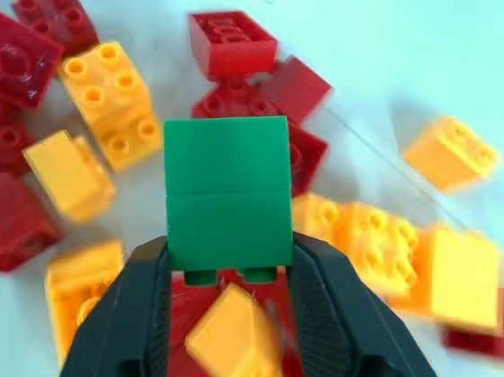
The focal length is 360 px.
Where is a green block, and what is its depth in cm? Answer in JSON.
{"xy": [224, 229], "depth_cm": 9.1}
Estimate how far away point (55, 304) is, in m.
0.13
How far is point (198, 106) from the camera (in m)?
0.17
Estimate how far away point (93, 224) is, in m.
0.16
